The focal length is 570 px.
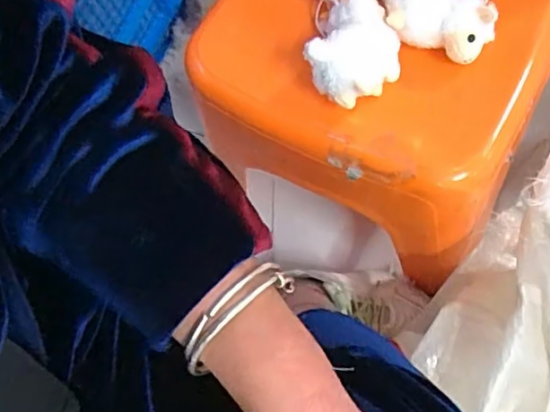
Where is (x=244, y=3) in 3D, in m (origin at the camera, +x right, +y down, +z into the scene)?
(-0.027, -0.207, 0.569)

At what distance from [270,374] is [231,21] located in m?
0.40

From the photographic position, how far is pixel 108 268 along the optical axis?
36.9 centimetres

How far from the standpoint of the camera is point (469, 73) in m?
0.52

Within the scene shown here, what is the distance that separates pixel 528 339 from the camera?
0.47m

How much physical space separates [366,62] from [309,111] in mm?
78

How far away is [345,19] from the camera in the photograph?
497 millimetres

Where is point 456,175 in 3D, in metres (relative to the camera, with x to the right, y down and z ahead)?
(0.162, -0.028, 0.484)

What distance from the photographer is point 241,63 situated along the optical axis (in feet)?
1.81

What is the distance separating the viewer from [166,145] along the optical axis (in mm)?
314

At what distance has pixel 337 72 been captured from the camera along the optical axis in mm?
464

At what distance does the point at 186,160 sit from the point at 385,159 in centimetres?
22.7

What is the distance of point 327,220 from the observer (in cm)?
80.7

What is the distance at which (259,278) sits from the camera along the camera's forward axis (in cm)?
29.8

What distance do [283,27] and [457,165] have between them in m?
0.22

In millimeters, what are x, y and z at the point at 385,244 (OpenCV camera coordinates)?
(159, 51, 790)
